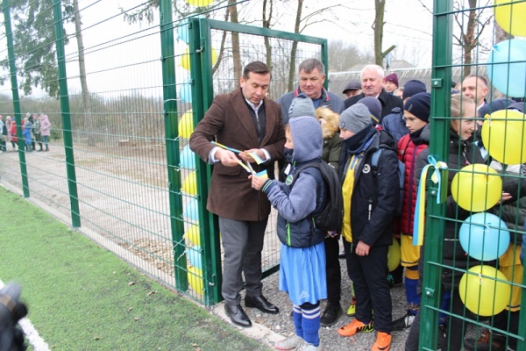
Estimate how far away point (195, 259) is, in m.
3.63
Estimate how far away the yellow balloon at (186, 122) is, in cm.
346.9
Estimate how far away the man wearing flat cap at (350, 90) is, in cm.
568.4
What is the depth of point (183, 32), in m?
3.29
